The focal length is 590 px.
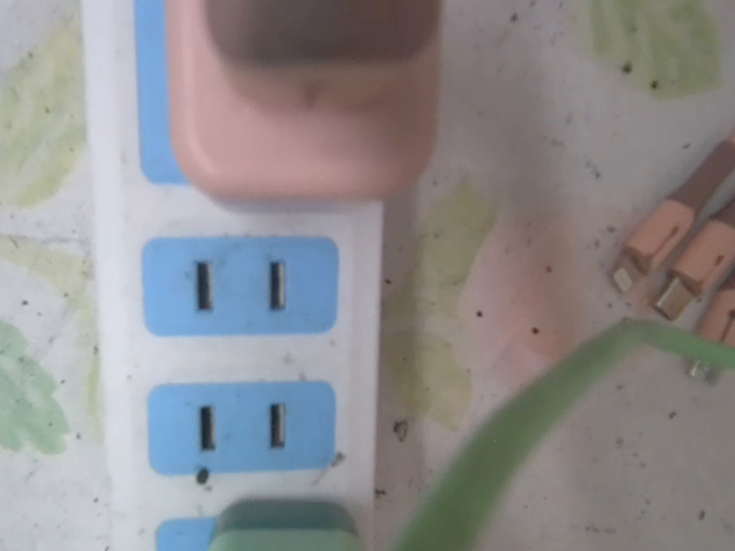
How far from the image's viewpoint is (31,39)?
0.116 metres

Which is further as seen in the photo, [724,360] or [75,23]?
[724,360]

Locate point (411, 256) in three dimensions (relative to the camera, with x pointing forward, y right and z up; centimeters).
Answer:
(13.8, 0.9, 0.3)

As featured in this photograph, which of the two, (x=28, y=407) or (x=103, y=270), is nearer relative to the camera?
(x=103, y=270)

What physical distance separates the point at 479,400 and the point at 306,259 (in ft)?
0.204

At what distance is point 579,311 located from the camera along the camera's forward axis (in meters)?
0.149

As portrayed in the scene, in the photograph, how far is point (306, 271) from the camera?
106 mm

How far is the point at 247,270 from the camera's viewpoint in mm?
103

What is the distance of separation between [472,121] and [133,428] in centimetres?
9.5

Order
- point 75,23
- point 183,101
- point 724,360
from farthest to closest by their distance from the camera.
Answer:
point 724,360 → point 75,23 → point 183,101

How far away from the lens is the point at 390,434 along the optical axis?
140mm

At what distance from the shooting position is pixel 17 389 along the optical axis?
11.9 cm

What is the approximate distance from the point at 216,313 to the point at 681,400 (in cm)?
12.1

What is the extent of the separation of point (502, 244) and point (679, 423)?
65 millimetres

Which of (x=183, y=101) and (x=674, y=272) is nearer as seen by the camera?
(x=183, y=101)

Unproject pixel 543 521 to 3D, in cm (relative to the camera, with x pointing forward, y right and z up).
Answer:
(15.1, 4.4, -5.9)

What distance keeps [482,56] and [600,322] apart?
64mm

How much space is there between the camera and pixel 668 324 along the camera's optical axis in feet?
0.506

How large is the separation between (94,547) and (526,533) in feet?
0.351

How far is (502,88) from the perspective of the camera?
0.461 ft

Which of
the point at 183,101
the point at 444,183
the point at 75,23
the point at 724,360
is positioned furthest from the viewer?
the point at 724,360

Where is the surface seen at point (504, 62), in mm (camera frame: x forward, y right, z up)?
(140, 28, 42)

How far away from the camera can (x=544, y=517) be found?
151mm
